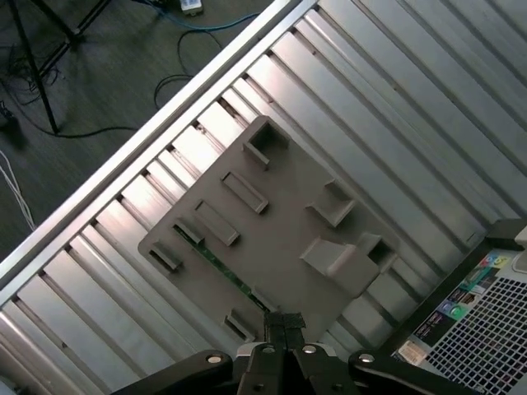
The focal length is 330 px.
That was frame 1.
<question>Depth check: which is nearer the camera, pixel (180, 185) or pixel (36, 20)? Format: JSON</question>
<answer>{"result": "pixel (180, 185)"}</answer>
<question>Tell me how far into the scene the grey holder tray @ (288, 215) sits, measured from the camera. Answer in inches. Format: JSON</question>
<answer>{"result_in": 14.3}</answer>
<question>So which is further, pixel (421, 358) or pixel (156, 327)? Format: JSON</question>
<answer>{"result": "pixel (156, 327)"}</answer>
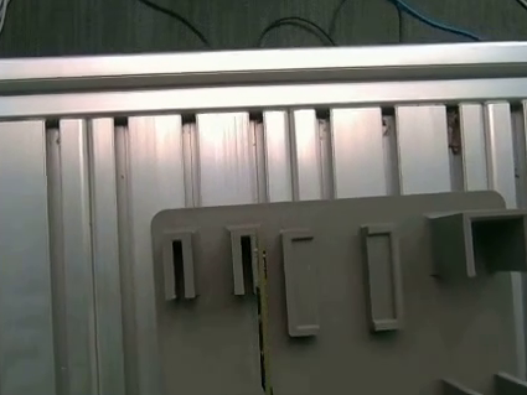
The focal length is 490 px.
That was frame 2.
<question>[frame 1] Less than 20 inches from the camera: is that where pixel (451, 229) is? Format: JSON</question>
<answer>{"result": true}</answer>
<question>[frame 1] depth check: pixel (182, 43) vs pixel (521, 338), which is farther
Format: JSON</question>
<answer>{"result": "pixel (182, 43)"}</answer>
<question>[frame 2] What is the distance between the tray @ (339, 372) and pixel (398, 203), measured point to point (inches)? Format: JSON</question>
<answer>{"result_in": 4.0}</answer>
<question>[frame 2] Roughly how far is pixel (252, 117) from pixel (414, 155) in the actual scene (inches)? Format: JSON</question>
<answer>{"result_in": 3.9}</answer>
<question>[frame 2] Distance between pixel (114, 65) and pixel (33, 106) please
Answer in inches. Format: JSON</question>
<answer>{"result_in": 2.1}</answer>
